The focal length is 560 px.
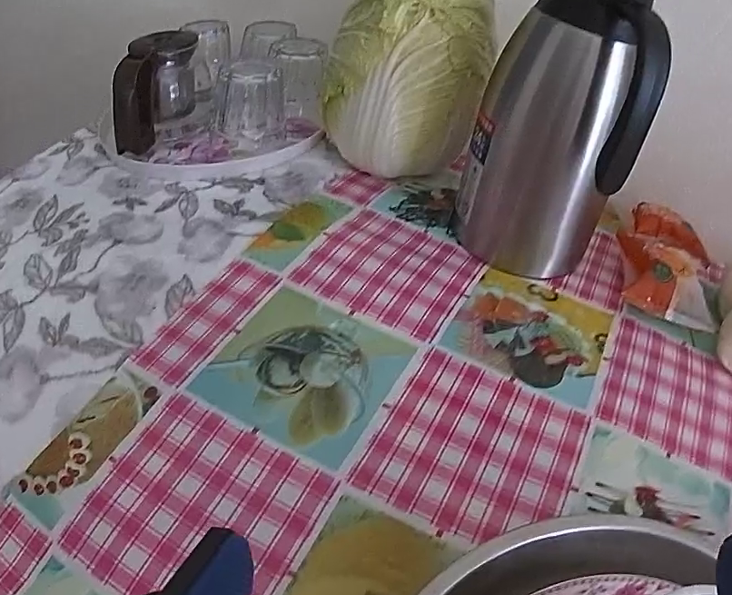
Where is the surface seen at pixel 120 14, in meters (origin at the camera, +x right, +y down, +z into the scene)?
(-0.419, -0.464, 0.765)

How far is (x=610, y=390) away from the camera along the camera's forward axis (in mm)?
365

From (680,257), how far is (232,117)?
0.439 metres

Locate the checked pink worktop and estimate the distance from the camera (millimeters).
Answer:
(475, 423), 338 millimeters

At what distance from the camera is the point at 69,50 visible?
0.860 meters

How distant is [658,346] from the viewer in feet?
1.321

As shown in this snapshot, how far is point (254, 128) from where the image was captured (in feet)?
1.742

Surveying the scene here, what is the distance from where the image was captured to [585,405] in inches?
13.95

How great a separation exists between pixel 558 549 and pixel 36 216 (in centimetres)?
51.1

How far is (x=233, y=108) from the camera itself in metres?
0.512

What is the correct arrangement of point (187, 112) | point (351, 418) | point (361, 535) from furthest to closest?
1. point (187, 112)
2. point (351, 418)
3. point (361, 535)

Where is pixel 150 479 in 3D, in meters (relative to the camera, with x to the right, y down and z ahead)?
(-0.127, 0.097, 0.290)

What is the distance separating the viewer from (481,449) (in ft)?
1.066

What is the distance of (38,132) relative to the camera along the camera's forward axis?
103.2cm

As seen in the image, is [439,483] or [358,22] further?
[358,22]

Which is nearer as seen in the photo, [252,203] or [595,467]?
[595,467]

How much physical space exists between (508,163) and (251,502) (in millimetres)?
302

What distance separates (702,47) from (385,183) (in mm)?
351
